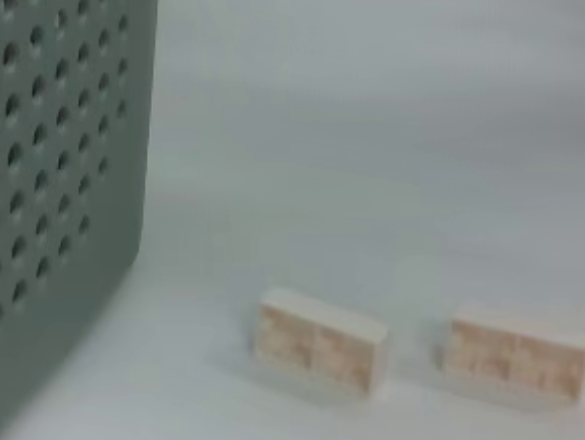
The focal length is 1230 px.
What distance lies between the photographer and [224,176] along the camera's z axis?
0.388m

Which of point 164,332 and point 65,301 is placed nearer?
point 65,301

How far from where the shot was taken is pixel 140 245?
1.132 feet

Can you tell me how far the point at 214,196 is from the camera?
37.5 centimetres

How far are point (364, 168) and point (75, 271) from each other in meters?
0.150

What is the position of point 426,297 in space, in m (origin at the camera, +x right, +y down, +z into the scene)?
(0.035, 0.021, 0.334)

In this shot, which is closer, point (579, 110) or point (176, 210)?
point (176, 210)

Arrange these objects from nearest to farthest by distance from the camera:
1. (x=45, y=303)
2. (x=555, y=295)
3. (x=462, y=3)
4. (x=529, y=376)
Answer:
(x=45, y=303)
(x=529, y=376)
(x=555, y=295)
(x=462, y=3)

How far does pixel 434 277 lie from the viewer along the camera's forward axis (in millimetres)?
343

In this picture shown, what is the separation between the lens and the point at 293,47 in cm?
48.9

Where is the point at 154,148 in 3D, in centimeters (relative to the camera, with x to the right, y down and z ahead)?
(-4.5, -2.4, 40.2)

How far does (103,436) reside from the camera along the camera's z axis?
27.0 cm

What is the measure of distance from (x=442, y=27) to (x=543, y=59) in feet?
0.153

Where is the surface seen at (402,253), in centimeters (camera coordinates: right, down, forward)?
(3.1, 0.9, 35.4)

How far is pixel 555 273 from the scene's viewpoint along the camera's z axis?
0.351m

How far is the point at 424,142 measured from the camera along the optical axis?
0.421 metres

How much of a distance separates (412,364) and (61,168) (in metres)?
0.104

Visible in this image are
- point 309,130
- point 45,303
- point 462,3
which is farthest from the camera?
point 462,3

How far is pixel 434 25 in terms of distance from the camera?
0.523 meters

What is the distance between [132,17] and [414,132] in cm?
17.6

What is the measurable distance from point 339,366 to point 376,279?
0.170 ft

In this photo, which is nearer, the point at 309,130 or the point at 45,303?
the point at 45,303

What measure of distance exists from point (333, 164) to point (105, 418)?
0.496 ft
